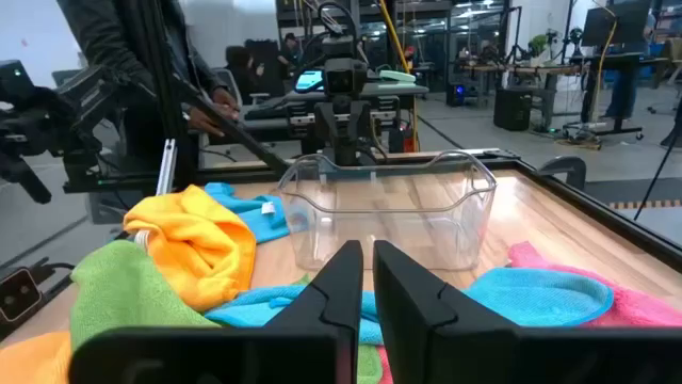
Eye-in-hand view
fingertips to the green towel at (126, 298), forward component along the approach axis only (inches)? A rough figure will do.
6 inches
In the gripper's own frame, what's the up/down move from the current aim to the green towel at (126, 298) (inches)? A rough figure will do.
6 inches down
The green towel at (126, 298) sits on which side of the fingers, left or right?
left
would 38 inches of forward travel leave the gripper short of the blue towel at (266, 224)
Answer yes or no.
no
Tell me the sideways offset of the blue towel at (266, 224) relative to the end effector. In inches, please. A rough figure will do.
5 inches left
